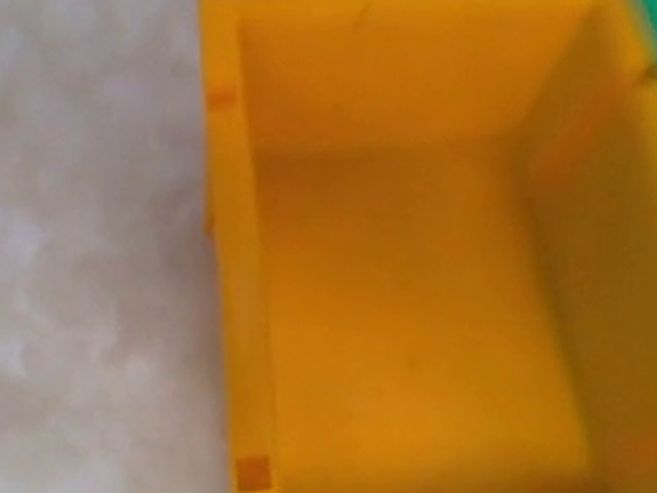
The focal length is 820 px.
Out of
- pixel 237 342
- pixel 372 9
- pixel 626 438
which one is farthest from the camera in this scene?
pixel 626 438

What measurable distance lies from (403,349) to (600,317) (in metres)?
0.059

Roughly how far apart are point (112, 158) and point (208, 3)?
8.3 centimetres

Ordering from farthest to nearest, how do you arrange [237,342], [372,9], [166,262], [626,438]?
1. [166,262]
2. [626,438]
3. [372,9]
4. [237,342]

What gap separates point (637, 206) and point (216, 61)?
117 millimetres

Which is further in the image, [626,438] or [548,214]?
[548,214]

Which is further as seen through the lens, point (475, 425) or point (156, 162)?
point (156, 162)

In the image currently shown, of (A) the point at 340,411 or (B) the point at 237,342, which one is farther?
(A) the point at 340,411

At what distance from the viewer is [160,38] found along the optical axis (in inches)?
11.65

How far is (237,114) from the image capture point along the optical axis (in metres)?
0.199

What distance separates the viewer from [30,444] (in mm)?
236

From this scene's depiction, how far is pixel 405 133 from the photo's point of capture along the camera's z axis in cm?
28.1

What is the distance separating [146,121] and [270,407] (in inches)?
5.65

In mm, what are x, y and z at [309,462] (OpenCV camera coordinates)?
(-6, 63, 245)

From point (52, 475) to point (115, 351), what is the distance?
4.0cm

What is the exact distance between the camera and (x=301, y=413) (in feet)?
0.819

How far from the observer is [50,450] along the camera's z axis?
9.31 inches

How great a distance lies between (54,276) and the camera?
0.840 ft

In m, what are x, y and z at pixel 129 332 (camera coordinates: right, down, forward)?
(-0.062, 0.027, 0.253)

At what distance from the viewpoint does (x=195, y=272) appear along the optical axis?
0.263 m

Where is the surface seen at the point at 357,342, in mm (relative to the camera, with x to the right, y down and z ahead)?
(9, 30, 260)

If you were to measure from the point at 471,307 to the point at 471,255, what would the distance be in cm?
1.8

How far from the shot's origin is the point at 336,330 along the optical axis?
0.261 metres
